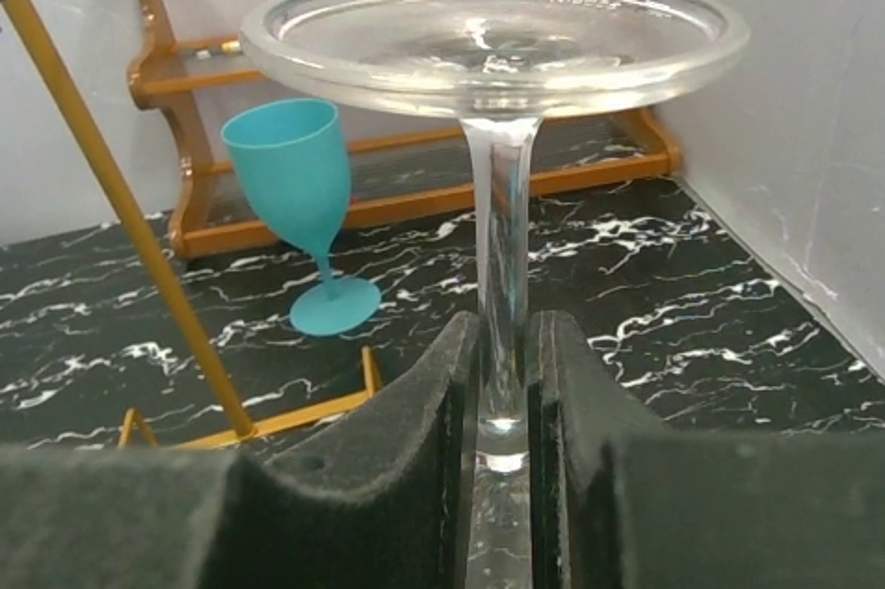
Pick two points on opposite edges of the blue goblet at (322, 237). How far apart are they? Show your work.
Real span ≈ 18.4 cm
Endpoints: (272, 103), (355, 326)
Apparent span = √((355 − 272)² + (326 − 103)²) = 238 px
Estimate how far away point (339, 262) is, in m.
0.66
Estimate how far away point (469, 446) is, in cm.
10.8
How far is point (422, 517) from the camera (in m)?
0.07
